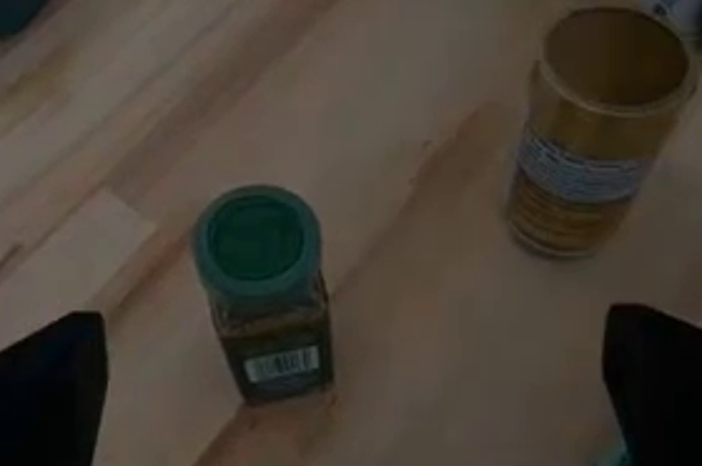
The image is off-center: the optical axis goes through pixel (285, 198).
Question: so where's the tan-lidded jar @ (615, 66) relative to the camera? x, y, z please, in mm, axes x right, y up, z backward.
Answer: 125, 49, -304

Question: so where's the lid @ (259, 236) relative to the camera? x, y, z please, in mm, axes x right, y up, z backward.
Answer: -8, -14, -285

